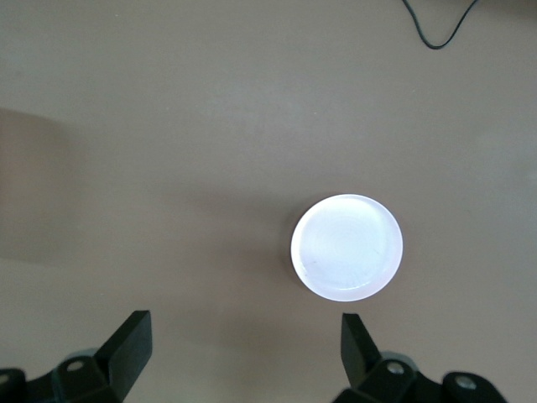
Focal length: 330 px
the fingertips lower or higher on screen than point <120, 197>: lower
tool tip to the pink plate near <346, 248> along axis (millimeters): 384
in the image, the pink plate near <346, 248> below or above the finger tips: above
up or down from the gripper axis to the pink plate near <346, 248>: down
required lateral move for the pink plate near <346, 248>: right
